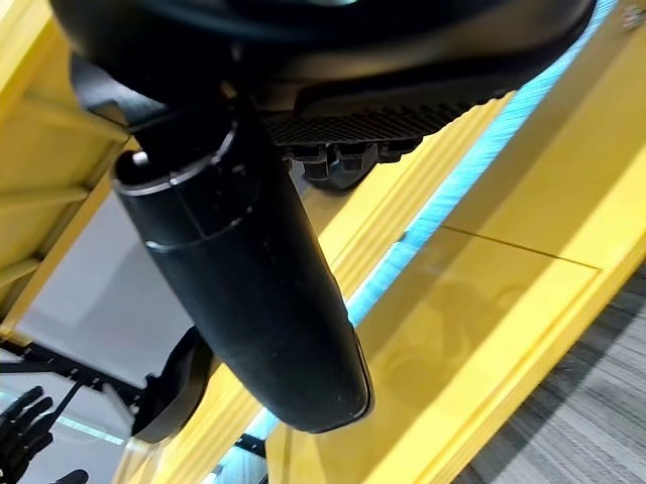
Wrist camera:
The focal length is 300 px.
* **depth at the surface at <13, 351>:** 695mm
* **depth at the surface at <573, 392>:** 518mm
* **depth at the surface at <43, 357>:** 727mm
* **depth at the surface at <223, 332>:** 64mm
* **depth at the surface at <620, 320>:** 513mm
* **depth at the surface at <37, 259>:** 653mm
